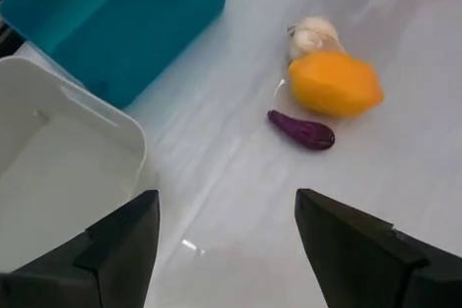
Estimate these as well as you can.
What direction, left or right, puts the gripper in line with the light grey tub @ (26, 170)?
left
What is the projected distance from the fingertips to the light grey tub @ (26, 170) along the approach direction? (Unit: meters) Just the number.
0.166
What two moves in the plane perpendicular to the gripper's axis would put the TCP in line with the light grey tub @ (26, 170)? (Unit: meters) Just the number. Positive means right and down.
-0.163, 0.057
